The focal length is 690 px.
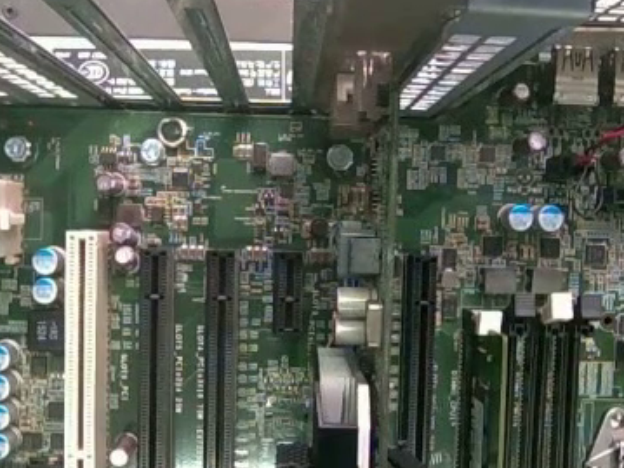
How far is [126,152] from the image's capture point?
215 millimetres

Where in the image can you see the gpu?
[345,421]

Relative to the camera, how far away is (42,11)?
120mm

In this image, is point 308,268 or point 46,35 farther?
point 308,268

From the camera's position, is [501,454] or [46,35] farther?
[501,454]

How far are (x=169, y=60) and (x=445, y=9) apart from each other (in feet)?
0.241

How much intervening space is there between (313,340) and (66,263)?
7.9 centimetres

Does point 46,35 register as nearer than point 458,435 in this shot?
Yes

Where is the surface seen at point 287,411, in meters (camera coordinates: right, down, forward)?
(-0.008, 0.057, 0.217)

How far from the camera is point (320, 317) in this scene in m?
0.216

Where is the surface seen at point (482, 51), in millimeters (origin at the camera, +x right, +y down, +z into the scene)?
(33, -35, 133)

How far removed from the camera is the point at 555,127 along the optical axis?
21.6cm

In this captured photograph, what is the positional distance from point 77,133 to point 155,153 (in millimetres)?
25

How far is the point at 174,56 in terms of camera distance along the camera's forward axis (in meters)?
0.155

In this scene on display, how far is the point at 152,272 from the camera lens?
213 millimetres

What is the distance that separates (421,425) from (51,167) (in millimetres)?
142

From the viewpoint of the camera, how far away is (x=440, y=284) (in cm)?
21.8

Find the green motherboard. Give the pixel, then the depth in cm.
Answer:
(591,228), 21.9 cm

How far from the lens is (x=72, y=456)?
0.667 feet
